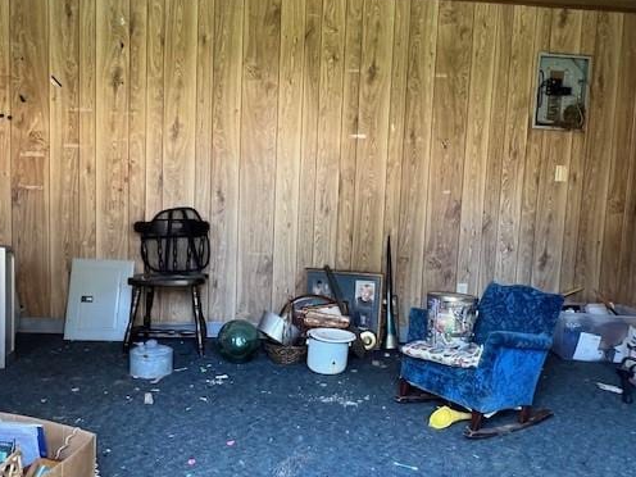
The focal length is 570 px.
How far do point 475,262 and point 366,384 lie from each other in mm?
1455

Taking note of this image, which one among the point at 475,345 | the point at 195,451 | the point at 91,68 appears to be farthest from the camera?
the point at 91,68

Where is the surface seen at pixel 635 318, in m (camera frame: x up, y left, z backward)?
(-0.53, -2.09, -3.81)

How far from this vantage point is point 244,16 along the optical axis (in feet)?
12.5

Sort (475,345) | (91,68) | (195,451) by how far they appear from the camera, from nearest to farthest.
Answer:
1. (195,451)
2. (475,345)
3. (91,68)

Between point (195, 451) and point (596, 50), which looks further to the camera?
point (596, 50)

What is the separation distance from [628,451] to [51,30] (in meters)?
4.06

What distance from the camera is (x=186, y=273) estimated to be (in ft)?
12.2

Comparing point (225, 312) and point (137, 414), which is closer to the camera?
point (137, 414)

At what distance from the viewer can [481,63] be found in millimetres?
4021

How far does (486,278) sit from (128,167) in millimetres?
2671

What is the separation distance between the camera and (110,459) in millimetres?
2261

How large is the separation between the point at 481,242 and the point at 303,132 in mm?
1522

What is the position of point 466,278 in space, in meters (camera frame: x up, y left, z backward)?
(-0.30, -1.09, -4.20)

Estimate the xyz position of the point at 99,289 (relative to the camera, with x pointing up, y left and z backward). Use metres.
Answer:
(-0.34, 1.48, -3.84)

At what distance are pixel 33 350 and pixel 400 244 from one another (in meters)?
2.53

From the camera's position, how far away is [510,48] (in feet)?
13.2

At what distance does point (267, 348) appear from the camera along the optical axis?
3.57 m

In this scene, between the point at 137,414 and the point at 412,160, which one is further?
the point at 412,160

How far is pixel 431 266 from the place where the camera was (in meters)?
4.16

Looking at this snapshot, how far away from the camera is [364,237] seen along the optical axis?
160 inches

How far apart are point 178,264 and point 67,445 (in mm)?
2072

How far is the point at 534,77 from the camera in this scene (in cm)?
407
